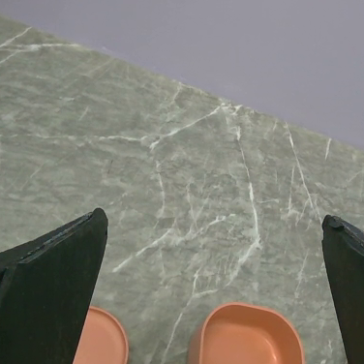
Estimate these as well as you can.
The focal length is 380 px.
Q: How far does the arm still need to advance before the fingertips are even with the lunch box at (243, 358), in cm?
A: 1.6 centimeters
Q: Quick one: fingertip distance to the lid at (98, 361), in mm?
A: 234 millimeters
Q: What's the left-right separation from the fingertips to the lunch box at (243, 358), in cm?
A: right by 2.1 centimeters
